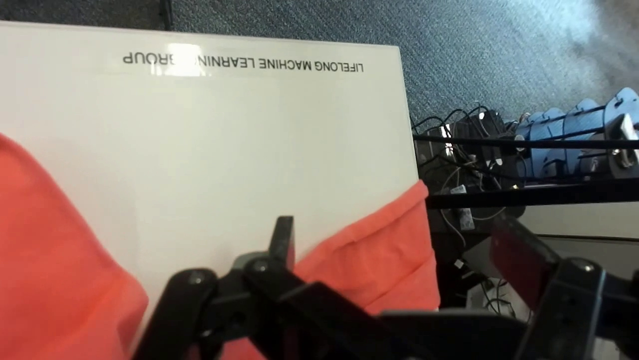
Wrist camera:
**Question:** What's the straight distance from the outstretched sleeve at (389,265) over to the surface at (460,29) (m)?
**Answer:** Approx. 1.424m.

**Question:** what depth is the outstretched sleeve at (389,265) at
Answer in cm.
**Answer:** Approx. 25.9cm.

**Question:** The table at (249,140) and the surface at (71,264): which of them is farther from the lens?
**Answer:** The table at (249,140).

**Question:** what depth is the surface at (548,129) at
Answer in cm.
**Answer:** Approx. 116.4cm.

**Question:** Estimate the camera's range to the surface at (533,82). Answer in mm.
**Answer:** Approx. 1636mm.

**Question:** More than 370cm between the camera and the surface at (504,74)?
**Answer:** No.

